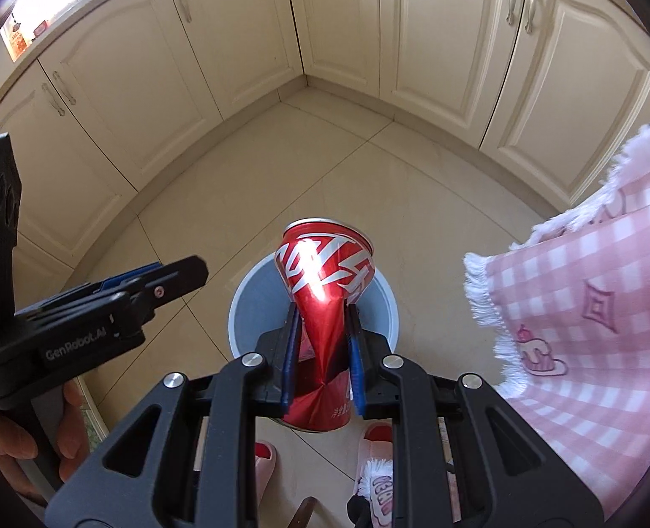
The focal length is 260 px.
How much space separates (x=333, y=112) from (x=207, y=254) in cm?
73.0

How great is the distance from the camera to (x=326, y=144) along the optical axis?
2.795 ft

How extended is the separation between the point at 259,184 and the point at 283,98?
0.520 metres

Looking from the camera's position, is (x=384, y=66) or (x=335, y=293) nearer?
(x=335, y=293)

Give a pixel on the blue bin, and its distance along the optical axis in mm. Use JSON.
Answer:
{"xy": [387, 299], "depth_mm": 358}

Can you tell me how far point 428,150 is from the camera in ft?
2.616

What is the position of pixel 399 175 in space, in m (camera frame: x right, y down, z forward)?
(0.235, -0.275, 0.765)

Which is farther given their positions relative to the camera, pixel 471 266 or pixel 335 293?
pixel 471 266

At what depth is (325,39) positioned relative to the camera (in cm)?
71.0

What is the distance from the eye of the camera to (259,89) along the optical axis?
86.3cm

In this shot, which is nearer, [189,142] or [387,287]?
[387,287]

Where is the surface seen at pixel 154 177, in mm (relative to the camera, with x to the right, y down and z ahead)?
(-645, -314, 792)

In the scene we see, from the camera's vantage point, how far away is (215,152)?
902 mm

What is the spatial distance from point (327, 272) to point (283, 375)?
54 millimetres

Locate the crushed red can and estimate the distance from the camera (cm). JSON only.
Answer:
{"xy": [322, 266], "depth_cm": 12.2}

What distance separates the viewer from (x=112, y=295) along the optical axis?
0.069 metres

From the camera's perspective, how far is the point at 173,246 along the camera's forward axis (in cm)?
75.0

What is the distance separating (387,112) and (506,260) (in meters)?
0.924

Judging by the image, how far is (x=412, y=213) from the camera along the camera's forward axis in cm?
70.7
